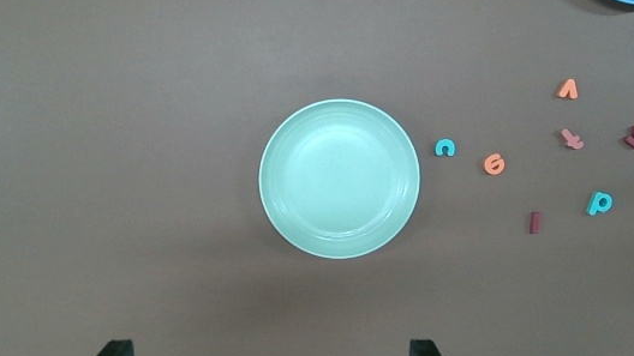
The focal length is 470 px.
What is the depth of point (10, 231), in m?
0.599
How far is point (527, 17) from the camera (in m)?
0.577
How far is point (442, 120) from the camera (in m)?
0.590
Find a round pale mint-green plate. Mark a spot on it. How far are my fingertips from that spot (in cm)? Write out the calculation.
Where the fingertips would meet: at (273, 349), depth ≈ 16.4 cm
Round pale mint-green plate: at (340, 163), depth ≈ 59.0 cm
Ahead = object depth - fingertip depth = 59.0 - 16.4 = 42.6 cm
Right of the fingertips ≈ 5.8 cm
Down from the fingertips ≈ -7.6 cm
Total distance = √(ahead² + right² + down²) = √(42.6² + 5.8² + (-7.6)²) = 43.7 cm
